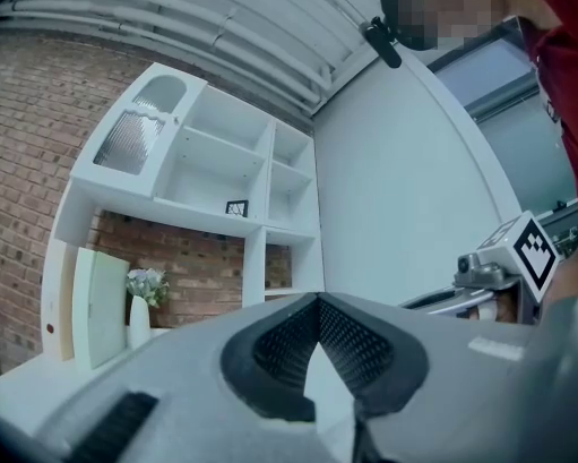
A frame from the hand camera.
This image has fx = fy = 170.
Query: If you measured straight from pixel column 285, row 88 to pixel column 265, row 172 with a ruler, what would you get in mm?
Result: Around 1076 mm.
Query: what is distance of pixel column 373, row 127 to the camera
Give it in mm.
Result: Approximately 994 mm.
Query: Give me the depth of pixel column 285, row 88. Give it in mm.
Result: It's about 1209 mm away.
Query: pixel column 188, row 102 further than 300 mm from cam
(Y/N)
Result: Y
